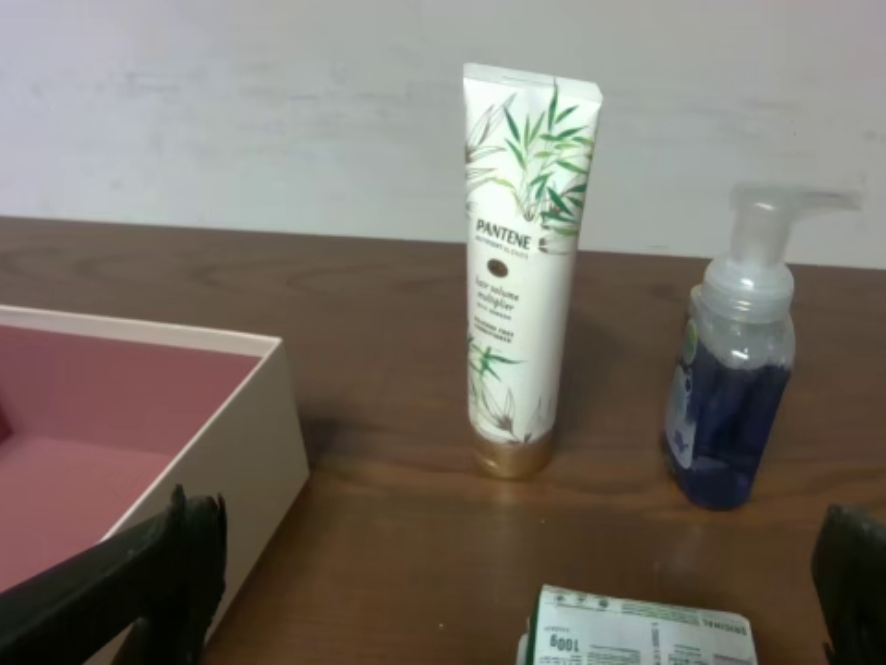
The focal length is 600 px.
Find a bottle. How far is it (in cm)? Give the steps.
Location: (733, 368)
Opposite edges: (689, 316), (792, 356)
Apparent size = sqrt((792 - 689)**2 + (356 - 316)**2) = 110 px
True size ~ 5.2 cm
Depth = focal length * true size / apparent size = 600 * 5.2 / 110 = 28.4 cm
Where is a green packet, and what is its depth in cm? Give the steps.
Location: (593, 628)
Opposite edges: (530, 625), (748, 625)
Apparent size = 748 - 530 = 218 px
True size ~ 8.7 cm
Depth = focal length * true size / apparent size = 600 * 8.7 / 218 = 23.9 cm
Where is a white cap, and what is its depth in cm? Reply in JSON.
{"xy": [750, 278], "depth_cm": 27.8}
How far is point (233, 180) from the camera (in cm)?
60.7
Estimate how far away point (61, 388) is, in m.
0.325
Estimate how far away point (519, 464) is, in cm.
33.6
